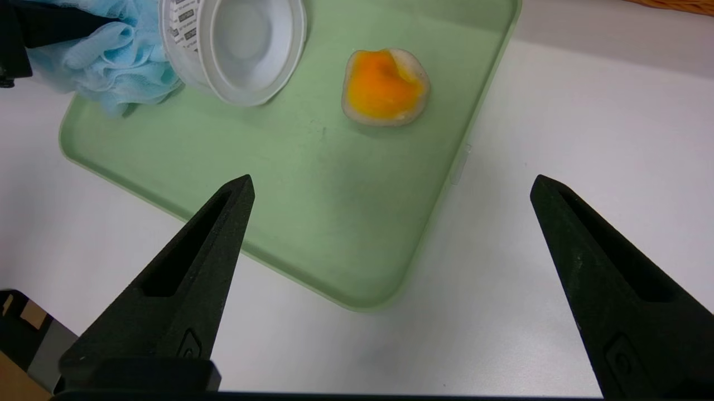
Quick sanity check: pixel (x=228, y=61) more than 20 cm out from the camera? (Y/N)
Y.
Who's farther from the camera here, pixel (x=214, y=166) or pixel (x=331, y=302)?
pixel (x=214, y=166)
Please tell me the depth of pixel (x=106, y=350) as seen from the camera. In centimeters, please. Just the number.
6.2
What is the distance between the camera and pixel (x=62, y=72) in centimeters? Just the number.
29.4
Quick one: depth of pixel (x=283, y=202) in centimeters? Just the number.
29.0
What's the depth to pixel (x=133, y=184) in centimeters? Just the number.
33.9
